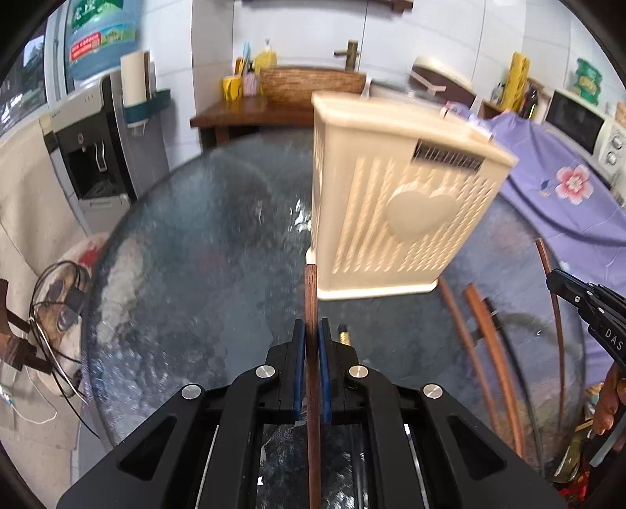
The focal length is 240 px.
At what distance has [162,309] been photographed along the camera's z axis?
0.634ft

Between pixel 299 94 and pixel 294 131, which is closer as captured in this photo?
pixel 294 131

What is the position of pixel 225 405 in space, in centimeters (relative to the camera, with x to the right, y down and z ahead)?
(-2.7, 4.4, 6.2)

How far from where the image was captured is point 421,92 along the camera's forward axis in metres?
0.623

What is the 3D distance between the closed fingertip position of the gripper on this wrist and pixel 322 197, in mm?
76

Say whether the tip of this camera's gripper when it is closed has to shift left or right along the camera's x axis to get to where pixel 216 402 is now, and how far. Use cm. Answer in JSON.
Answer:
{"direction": "left", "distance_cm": 3.3}

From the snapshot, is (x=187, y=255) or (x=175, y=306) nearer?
(x=175, y=306)

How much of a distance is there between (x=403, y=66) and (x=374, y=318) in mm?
1198

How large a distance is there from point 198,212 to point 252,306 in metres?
0.166

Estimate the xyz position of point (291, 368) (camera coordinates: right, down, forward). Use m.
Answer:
(-0.008, 0.040, 0.085)

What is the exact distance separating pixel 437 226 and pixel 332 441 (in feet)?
0.570

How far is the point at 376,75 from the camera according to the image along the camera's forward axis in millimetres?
844

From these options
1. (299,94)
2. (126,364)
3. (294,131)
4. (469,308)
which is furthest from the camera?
(299,94)

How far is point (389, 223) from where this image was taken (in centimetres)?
15.2

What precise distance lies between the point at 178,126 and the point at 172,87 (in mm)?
166

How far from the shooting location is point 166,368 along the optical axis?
15.8 cm

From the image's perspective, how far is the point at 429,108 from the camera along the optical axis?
585mm

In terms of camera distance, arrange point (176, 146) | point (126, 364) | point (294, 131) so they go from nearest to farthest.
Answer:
point (126, 364), point (294, 131), point (176, 146)

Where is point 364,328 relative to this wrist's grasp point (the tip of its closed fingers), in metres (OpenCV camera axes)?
(0.045, 0.022, 0.069)

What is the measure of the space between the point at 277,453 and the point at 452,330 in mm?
189

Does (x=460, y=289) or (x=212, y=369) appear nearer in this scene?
(x=212, y=369)

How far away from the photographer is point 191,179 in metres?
0.346

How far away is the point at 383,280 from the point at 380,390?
149mm

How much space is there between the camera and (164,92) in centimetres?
51.2

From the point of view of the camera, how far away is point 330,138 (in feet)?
0.350

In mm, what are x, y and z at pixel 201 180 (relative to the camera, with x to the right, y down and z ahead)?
(-180, -135, 344)

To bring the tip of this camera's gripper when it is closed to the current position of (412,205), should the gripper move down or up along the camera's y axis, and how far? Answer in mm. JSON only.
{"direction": "up", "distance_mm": 71}
